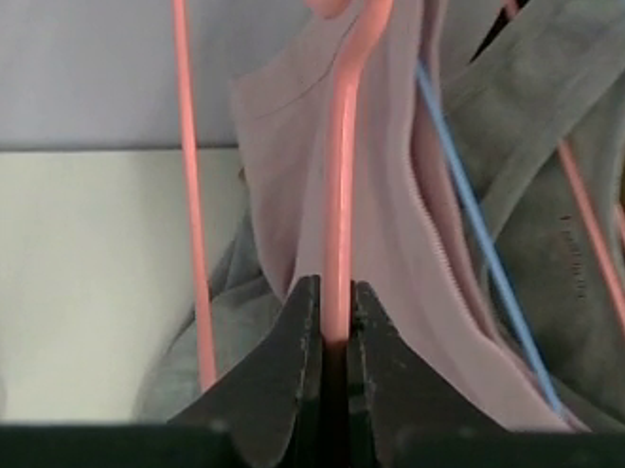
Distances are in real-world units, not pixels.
1. Next, the distance between pixel <296, 72> and pixel <27, 326>.
about 262 mm
2. Please estimate how far pixel <93, 402> lies from pixel <80, 129>.
about 195 mm
3. Pixel <213, 199> nearer to the lens than pixel <542, 33>? (Y/N)
N
4. How far is pixel <542, 33> away from pixel <213, 199>?
about 350 mm
5. Is pixel <165, 196> set back farther from the camera than pixel <296, 72>? (Y/N)
Y
6. Along the viewing direction, how far away is pixel <80, 129>?
about 548 mm
